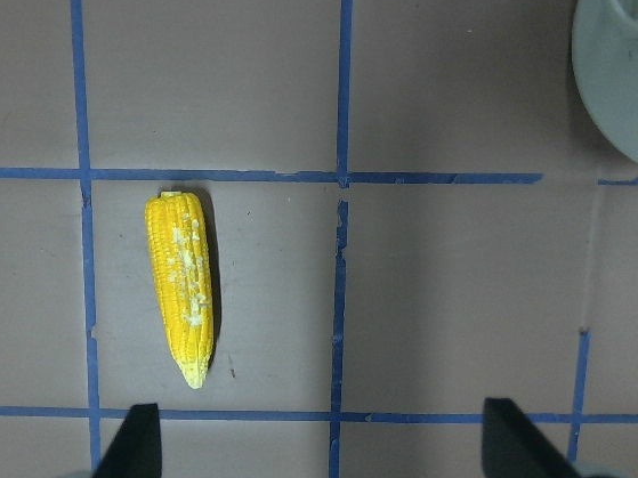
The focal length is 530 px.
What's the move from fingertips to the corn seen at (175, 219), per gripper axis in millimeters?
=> left by 101 millimetres / up by 29 millimetres / forward by 308 millimetres
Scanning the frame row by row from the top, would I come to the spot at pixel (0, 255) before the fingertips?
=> yes
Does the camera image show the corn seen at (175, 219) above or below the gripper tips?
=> above
